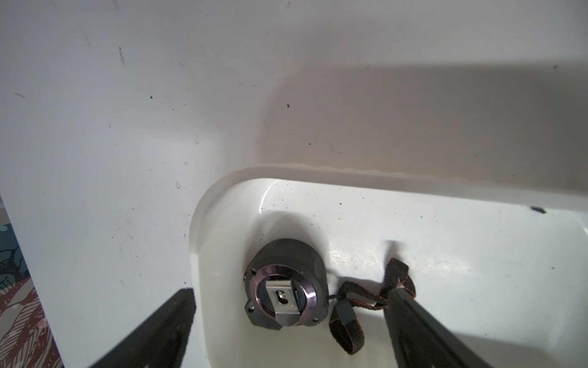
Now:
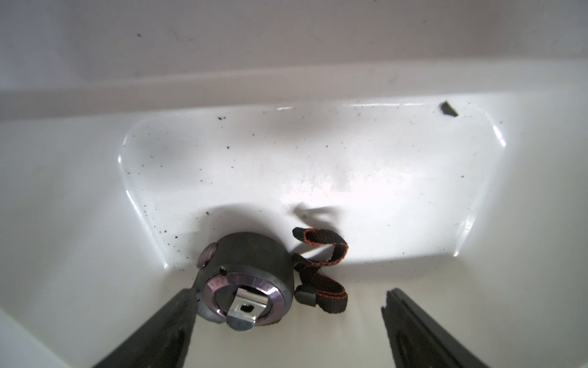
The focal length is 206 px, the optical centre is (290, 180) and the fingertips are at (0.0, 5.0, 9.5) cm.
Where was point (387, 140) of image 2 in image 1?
[476, 222]
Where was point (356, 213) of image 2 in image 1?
[439, 280]
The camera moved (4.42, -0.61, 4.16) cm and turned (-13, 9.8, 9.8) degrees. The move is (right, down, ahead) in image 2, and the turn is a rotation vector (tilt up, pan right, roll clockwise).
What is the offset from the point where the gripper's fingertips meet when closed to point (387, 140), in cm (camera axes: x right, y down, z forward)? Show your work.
Match in image 1: (476, 222)
Lens distortion: small
Without the rotation = (476, 222) rotated by (13, -9.8, -9.8) degrees = (420, 147)
Disparity in x = 420 − 387 = 33 px
Pixels from centre = 420 − 290 = 130 px
Depth = (focal length × move right − pixels from centre × move ahead) / disparity = (206 × 4.42 − 130 × 4.16) / 33 = (910.52 − 540.8) / 33 = 369.72 / 33 = 11.2 cm
Right of the camera ≈ 5.3 cm
Down from the camera ≈ -2.0 cm
From the fingertips = (right, down, depth) − fingertips = (5.3, -2.0, 11.2) − (0.0, 5.0, 9.5) = (5.3, -7.0, 1.7) cm
Between the fingers? no
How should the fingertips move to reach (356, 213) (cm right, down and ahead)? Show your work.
Match in image 1: (439, 280)
Lens distortion: small
Without the rotation = (439, 280) rotated by (13, -9.8, -9.8) degrees = (392, 201)
Disparity in x = 392 − 356 = 36 px
Pixels from centre = 392 − 290 = 102 px
Depth = (focal length × move right − pixels from centre × move ahead) / disparity = (206 × 4.42 − 102 × 4.16) / 36 = (910.52 − 424.32) / 36 = 486.2 / 36 = 13.5 cm
Right of the camera = (x − centre x) × depth / focal length = (356 − 290) × 13.5 / 206 = 4.3 cm
Down from the camera = (y − centre y) × depth / focal length = (213 − 180) × 13.5 / 206 = 2.2 cm
From the fingertips = (right, down, depth) − fingertips = (4.3, 2.2, 13.5) − (0.0, 5.0, 9.5) = (4.3, -2.8, 4.0) cm
Between the fingers? no
